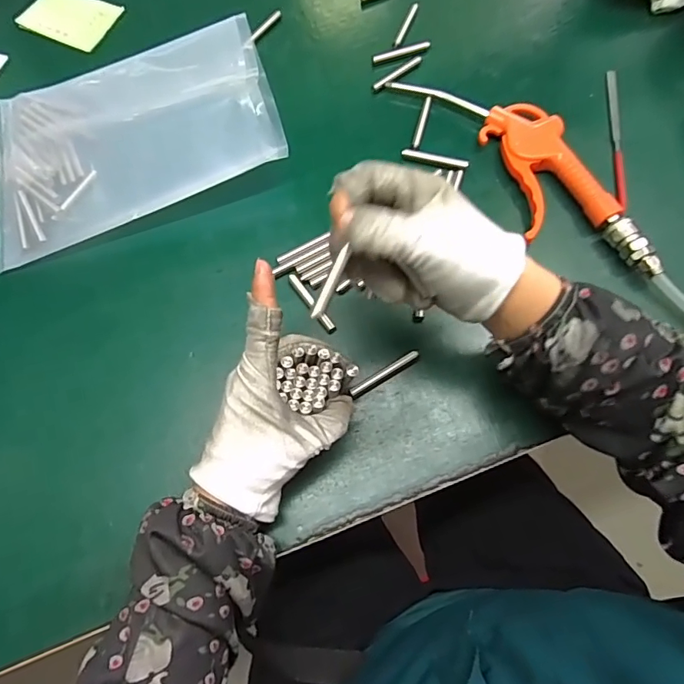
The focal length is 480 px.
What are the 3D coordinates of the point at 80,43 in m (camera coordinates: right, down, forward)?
(-0.280, -0.321, 0.502)

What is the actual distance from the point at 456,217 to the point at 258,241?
202mm

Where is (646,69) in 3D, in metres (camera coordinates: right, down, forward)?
(0.324, -0.290, 0.494)

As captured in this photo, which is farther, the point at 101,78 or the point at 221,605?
the point at 101,78

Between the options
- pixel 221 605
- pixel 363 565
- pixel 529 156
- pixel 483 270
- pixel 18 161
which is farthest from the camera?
pixel 363 565

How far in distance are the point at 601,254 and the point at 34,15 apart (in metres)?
0.625

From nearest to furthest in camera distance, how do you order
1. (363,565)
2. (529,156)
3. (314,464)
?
(314,464), (529,156), (363,565)

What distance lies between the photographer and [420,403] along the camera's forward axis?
14.00 inches

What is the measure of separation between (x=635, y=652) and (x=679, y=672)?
1.7 cm

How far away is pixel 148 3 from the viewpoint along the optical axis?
1.677ft

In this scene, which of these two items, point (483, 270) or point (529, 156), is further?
point (529, 156)

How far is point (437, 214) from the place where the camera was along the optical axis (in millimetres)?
245

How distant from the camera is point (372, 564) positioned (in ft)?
1.763

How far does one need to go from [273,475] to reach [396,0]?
498mm

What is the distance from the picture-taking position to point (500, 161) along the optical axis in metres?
0.418

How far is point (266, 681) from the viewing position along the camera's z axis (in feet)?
1.459

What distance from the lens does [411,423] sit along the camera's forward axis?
1.151 feet

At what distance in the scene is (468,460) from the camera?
341mm

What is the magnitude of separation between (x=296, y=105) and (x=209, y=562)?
389 millimetres

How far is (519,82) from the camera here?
18.25 inches

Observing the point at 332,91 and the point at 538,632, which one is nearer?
the point at 538,632

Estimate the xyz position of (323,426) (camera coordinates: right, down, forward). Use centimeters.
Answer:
(-1.1, 5.1, 30.0)

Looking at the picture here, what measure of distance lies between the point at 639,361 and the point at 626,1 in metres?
0.469
